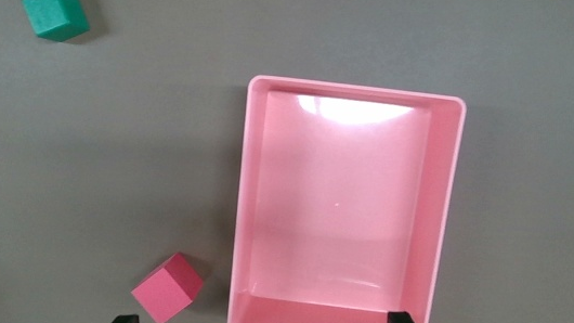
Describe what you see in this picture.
An empty pink bin sits on a grey surface, with a green block and a darker pink block lying to its left.
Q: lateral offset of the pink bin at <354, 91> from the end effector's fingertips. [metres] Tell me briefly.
It comes to 0.088 m to the right.
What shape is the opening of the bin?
A rectangle with rounded corners
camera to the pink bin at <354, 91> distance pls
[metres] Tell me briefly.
0.495 m.
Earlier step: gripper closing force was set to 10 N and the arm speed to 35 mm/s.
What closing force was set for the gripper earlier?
10 N
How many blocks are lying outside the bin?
There are two blocks outside the bin.
